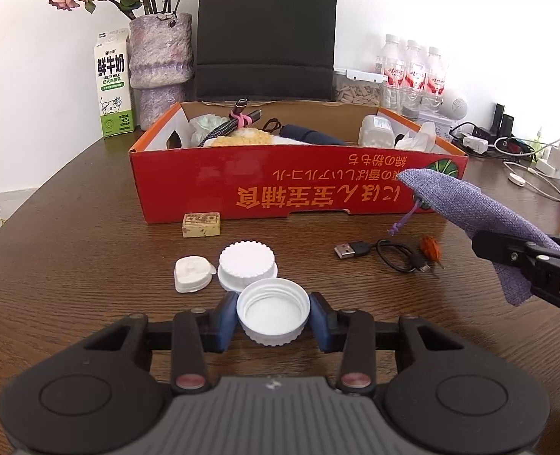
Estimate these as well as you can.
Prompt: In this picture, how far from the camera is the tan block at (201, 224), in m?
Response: About 0.224 metres.

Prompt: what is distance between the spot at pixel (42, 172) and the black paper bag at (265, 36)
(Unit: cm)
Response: Somewhere around 72.6 centimetres.

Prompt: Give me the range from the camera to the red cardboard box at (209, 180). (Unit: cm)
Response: Roughly 22.2 centimetres from the viewpoint.

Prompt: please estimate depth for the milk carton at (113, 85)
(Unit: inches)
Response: Looks like 17.6 inches.

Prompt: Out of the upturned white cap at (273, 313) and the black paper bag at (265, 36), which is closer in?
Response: Looks like the upturned white cap.

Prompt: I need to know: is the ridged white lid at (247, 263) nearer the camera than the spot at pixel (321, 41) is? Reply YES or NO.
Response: YES.

